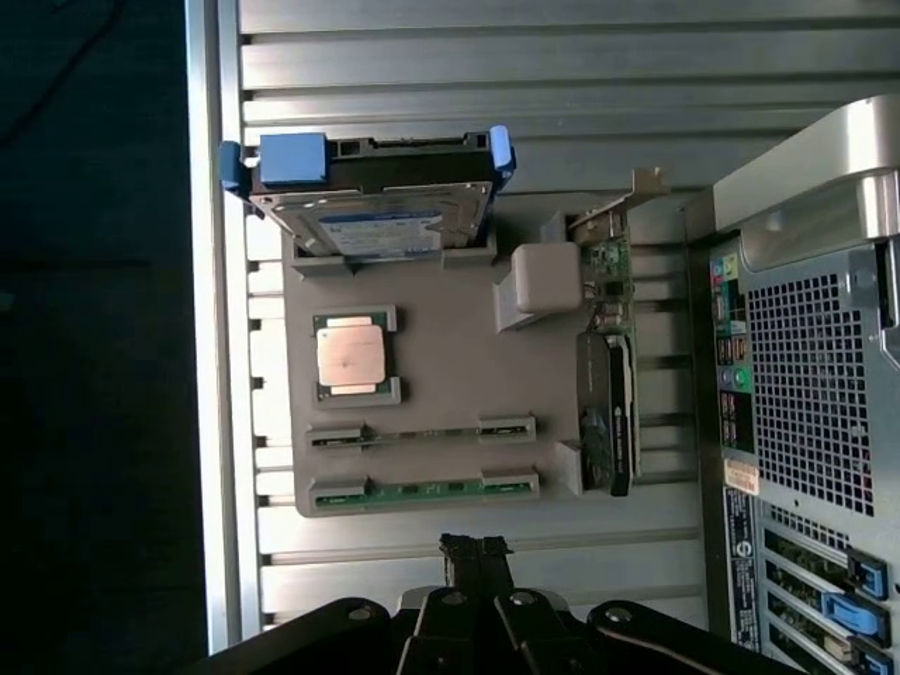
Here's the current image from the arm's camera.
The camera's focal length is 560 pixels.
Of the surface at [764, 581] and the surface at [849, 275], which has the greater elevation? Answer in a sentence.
Of the surface at [764, 581] and the surface at [849, 275], the surface at [849, 275] is higher.
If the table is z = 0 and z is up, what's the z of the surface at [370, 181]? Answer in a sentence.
The surface at [370, 181] is 0.157 metres above the table.
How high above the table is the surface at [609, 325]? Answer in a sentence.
Relative to the table, the height of the surface at [609, 325] is 0.067 metres.
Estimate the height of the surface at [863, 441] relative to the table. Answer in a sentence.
Measured up from the table, the surface at [863, 441] is at 0.139 metres.
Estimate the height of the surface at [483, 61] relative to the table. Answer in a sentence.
Relative to the table, the height of the surface at [483, 61] is 0.000 metres.
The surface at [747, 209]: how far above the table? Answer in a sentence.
Relative to the table, the height of the surface at [747, 209] is 0.090 metres.
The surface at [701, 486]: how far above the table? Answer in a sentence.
Measured up from the table, the surface at [701, 486] is at 0.016 metres.
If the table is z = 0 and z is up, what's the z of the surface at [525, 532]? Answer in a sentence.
The surface at [525, 532] is 0.000 metres above the table.
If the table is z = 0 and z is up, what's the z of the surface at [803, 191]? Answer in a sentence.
Measured up from the table, the surface at [803, 191] is at 0.137 metres.
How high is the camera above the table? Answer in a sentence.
The lens's height over the table is 0.381 metres.
